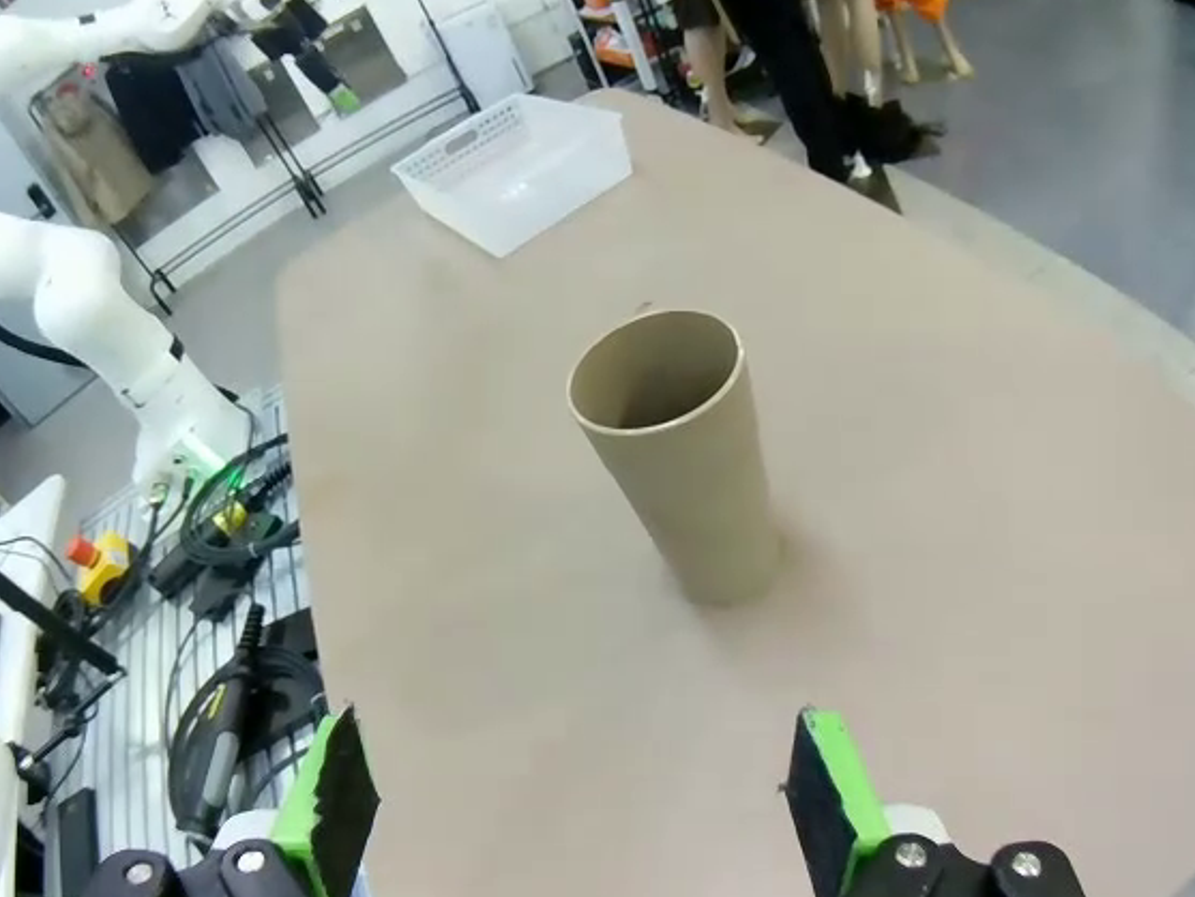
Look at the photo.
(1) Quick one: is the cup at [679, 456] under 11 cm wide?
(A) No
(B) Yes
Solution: B
